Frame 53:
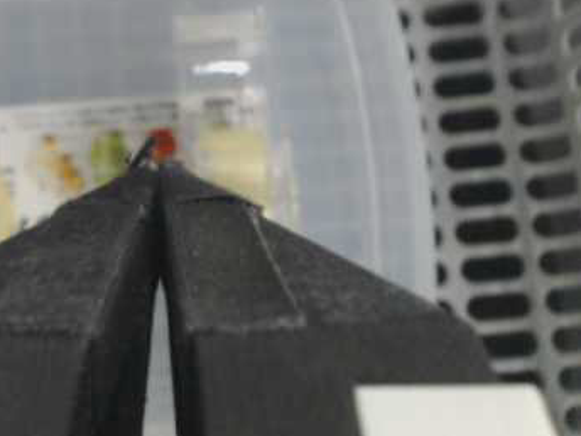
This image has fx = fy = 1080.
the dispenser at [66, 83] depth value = 0.325 m
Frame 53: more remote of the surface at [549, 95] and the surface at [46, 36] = the surface at [549, 95]
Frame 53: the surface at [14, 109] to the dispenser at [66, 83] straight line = 0.018 m
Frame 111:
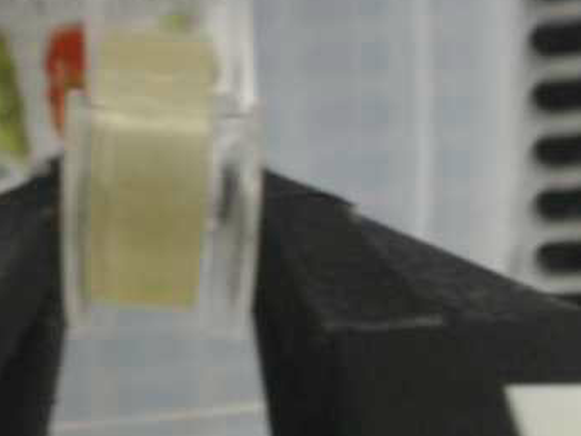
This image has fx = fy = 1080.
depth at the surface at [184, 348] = 0.209 m
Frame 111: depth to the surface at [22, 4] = 0.186 m
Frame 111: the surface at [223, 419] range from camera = 0.213 m
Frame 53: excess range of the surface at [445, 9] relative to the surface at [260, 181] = 0.134 m
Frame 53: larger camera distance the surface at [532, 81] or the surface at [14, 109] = the surface at [532, 81]
